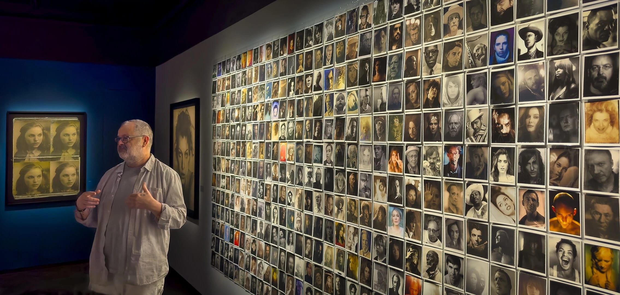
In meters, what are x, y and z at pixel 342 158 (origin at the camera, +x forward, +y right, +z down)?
(2.78, 0.21, 0.07)

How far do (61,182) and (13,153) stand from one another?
2.63 feet

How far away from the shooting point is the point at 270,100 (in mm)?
3719

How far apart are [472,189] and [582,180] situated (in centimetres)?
47

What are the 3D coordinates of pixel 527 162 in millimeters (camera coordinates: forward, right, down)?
(1711, 879, 61)

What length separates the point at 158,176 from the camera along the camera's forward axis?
3117mm

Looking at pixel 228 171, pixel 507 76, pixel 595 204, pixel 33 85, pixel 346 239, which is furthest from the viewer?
pixel 33 85

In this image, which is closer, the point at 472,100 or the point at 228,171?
the point at 472,100

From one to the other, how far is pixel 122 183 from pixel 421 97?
223 cm

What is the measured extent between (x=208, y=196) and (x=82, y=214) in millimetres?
2131

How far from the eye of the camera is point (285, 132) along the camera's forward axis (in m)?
3.46

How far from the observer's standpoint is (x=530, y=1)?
5.58 feet

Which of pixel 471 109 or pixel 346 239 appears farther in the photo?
pixel 346 239

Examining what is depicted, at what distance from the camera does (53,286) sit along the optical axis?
234 inches

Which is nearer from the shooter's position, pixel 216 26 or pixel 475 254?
pixel 475 254

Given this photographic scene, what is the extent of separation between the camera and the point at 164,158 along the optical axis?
6953 millimetres

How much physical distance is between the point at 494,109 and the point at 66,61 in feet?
23.4

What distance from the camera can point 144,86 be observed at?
764 centimetres

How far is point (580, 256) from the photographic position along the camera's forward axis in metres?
1.55

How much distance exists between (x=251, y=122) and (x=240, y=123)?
0.93ft

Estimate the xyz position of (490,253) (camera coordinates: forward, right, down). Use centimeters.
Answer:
(184, 79, 46)

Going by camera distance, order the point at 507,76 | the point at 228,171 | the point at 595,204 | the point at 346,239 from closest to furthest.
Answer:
the point at 595,204 → the point at 507,76 → the point at 346,239 → the point at 228,171

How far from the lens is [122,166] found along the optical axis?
3.21 m
